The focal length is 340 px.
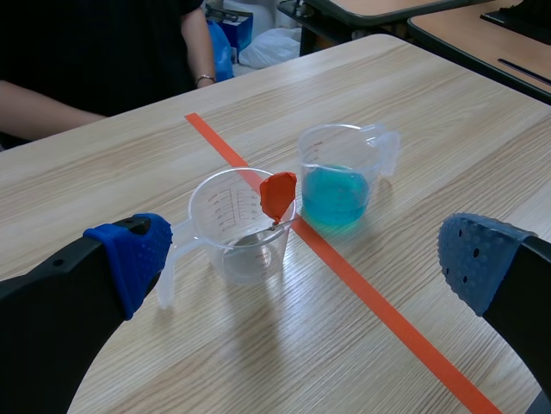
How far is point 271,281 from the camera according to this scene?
349 mm

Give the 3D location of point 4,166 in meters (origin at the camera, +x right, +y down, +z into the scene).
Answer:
(-0.367, -0.064, 0.448)

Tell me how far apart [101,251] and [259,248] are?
0.21 meters

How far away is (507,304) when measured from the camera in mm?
86

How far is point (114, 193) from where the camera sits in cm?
42.2

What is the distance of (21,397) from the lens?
0.205 ft

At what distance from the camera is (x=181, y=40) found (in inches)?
30.59

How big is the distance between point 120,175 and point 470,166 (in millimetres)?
483

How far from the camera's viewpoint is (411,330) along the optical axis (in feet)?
1.04

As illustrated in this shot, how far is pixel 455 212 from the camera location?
0.42m

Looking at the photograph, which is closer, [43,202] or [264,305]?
[264,305]

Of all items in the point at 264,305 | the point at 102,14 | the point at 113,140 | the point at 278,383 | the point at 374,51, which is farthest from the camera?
the point at 374,51

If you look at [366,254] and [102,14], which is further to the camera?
[102,14]

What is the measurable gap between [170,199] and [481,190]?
1.334ft

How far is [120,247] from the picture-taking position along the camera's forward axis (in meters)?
0.08

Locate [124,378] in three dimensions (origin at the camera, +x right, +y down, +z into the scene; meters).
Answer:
(-0.130, 0.139, 0.282)

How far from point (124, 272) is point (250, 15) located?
265.3 cm
